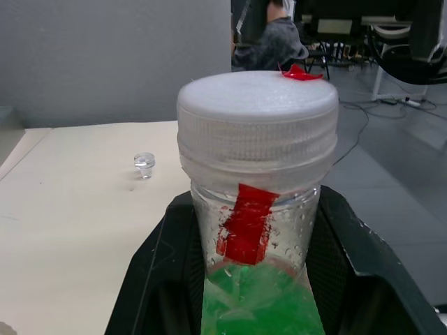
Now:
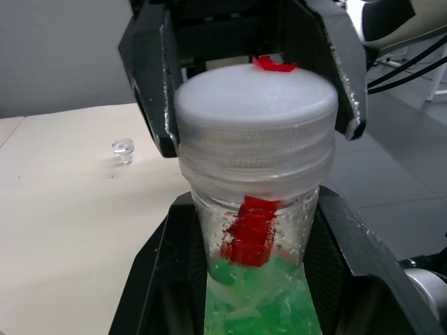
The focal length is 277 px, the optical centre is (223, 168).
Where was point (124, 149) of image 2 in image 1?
[145, 163]
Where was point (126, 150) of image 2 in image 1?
[146, 164]
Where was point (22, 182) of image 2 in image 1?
[44, 188]
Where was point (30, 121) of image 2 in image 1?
[57, 132]
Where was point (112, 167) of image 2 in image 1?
[132, 180]
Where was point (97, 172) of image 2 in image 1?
[117, 184]
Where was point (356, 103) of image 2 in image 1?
moved
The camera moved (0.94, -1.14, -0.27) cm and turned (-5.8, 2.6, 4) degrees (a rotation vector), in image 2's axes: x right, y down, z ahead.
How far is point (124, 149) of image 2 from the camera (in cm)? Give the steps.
Same point in image 1: (145, 163)
Lens distortion: small
With the camera's turn undone = (145, 163) rotated by (5.8, -2.6, -4) degrees = (130, 141)
Disparity in y = 141 − 149 = -8 px, too small to triangulate
Depth by eye ≈ 37.9 cm
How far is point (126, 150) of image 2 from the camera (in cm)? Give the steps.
Same point in image 1: (146, 164)
Lens distortion: small
With the camera's turn undone = (146, 164) rotated by (5.8, -2.6, -4) degrees = (131, 142)
Disparity in y = 142 − 150 = -8 px, too small to triangulate
Depth by eye ≈ 38.0 cm
